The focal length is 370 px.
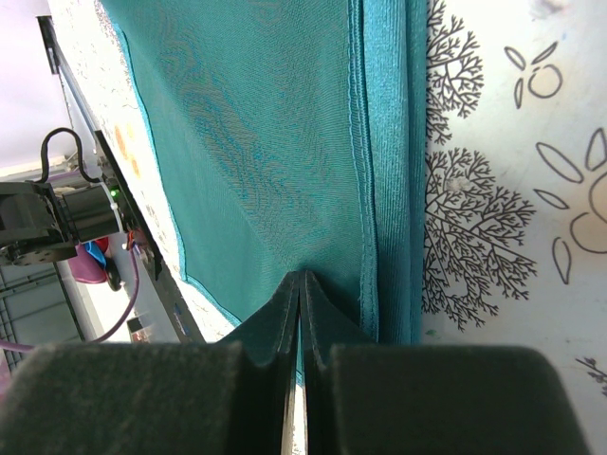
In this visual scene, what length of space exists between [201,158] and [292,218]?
84mm

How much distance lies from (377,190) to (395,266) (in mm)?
21

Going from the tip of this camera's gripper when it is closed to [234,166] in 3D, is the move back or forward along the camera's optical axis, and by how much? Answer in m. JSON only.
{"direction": "forward", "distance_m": 0.020}

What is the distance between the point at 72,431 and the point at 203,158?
180mm

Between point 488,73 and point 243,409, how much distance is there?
0.074 metres

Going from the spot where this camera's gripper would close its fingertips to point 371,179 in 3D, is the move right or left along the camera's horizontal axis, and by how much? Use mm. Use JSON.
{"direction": "right", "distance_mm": 19}

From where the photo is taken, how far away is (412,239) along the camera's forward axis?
96mm

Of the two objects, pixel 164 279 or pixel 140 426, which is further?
pixel 164 279

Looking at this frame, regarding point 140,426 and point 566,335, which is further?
point 566,335

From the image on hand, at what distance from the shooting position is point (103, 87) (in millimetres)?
361

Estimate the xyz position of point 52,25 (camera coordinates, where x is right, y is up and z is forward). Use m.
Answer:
(-0.354, 0.291, 0.519)

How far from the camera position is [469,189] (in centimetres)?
8.4

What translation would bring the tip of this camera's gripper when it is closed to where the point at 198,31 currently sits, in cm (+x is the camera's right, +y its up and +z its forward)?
(-4.3, 10.3, 0.6)

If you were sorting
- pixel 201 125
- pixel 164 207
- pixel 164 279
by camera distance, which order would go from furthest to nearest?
1. pixel 164 279
2. pixel 164 207
3. pixel 201 125

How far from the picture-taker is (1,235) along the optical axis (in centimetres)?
35.1

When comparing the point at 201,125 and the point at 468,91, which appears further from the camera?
the point at 201,125

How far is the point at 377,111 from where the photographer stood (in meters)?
0.089

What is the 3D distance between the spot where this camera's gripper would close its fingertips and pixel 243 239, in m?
0.053

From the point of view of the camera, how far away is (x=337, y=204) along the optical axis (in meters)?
0.118

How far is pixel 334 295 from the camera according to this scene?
5.18 inches

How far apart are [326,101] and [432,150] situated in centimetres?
3.5

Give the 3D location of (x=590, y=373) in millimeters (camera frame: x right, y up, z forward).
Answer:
(59, -29, 76)

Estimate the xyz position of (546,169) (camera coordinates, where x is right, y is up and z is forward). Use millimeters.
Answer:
(46, 12, 70)

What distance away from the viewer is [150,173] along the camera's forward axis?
0.316 metres

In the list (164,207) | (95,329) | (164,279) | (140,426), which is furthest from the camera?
(95,329)

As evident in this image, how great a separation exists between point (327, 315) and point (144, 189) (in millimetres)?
306

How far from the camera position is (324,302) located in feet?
0.349
